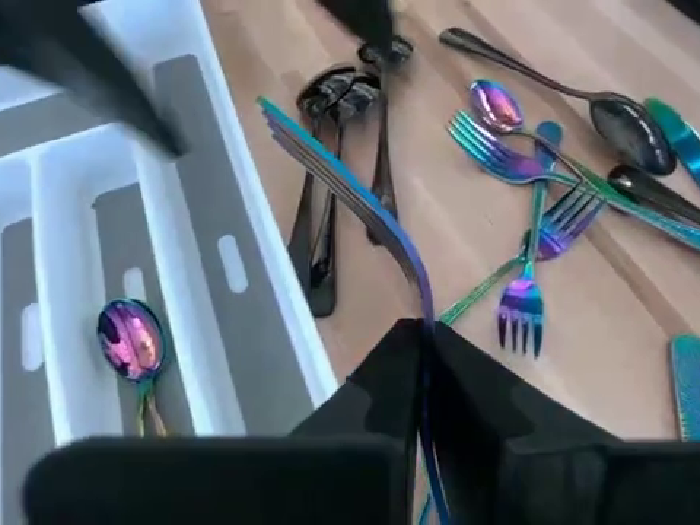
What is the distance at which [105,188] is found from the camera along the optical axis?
1.057 feet

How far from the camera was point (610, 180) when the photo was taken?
28.6 cm

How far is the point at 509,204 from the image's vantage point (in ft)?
0.951

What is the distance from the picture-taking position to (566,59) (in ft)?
1.137

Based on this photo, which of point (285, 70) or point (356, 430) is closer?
point (356, 430)

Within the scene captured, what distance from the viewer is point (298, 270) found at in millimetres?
279

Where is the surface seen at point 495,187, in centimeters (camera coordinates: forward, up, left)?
(29.8, 4.8, -9.3)

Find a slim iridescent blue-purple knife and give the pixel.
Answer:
(352, 204)

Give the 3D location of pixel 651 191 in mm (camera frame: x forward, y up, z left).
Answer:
(276, 43, -183)

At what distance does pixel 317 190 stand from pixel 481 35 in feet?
0.636

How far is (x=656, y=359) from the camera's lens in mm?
234

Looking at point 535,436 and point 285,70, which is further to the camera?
point 285,70

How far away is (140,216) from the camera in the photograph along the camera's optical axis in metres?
0.309

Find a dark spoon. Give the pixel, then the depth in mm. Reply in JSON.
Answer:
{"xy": [629, 129], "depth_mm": 293}

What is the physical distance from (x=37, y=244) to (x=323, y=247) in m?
0.155

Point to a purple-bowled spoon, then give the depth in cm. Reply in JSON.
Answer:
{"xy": [495, 105], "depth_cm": 31.4}

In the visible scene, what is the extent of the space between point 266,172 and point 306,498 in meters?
0.301

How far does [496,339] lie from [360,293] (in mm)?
79

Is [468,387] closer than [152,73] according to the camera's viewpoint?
Yes

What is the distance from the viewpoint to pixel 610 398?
228 mm
